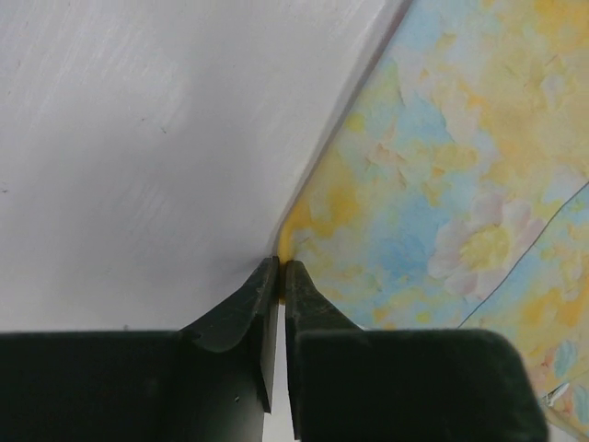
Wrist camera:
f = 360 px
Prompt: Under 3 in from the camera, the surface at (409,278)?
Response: No

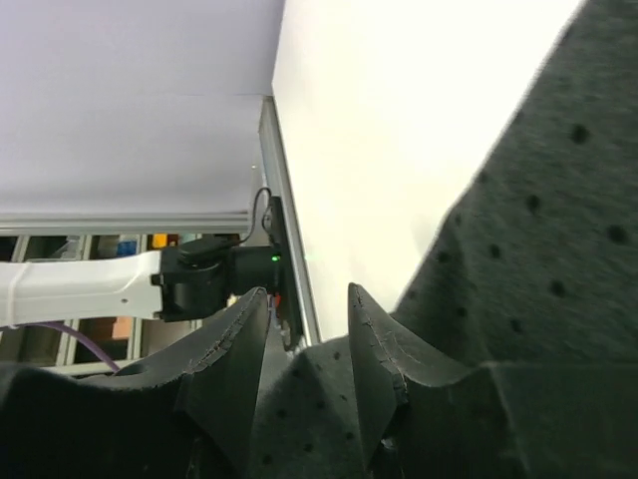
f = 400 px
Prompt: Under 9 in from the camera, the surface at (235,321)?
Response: Yes

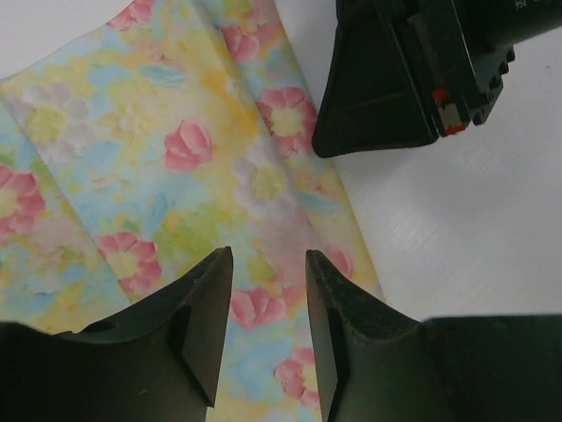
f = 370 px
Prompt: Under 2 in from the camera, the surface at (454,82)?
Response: No

